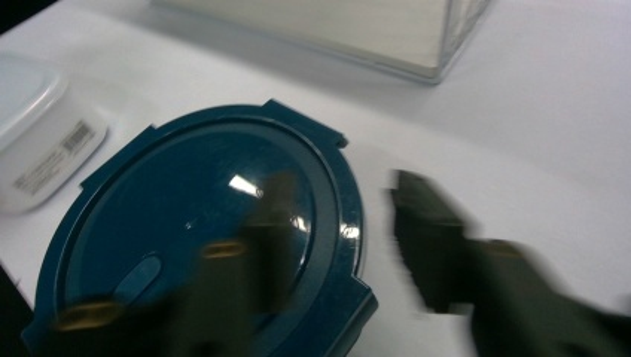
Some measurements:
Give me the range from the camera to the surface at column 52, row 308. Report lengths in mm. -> about 112mm
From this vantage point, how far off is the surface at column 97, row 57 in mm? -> about 373mm
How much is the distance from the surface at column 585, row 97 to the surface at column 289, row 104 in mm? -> about 216mm
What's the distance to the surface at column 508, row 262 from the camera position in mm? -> about 65mm
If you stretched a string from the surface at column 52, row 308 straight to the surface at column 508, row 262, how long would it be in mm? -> about 141mm
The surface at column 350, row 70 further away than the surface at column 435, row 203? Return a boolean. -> true
